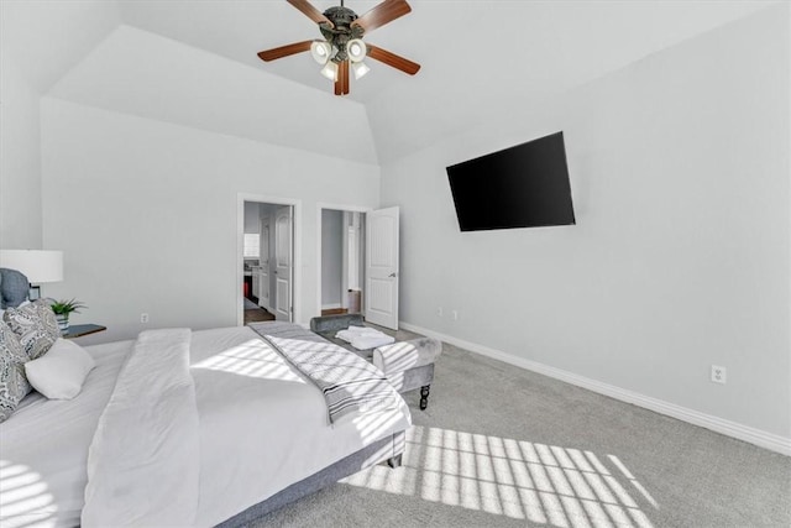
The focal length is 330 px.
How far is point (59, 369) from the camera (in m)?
1.467
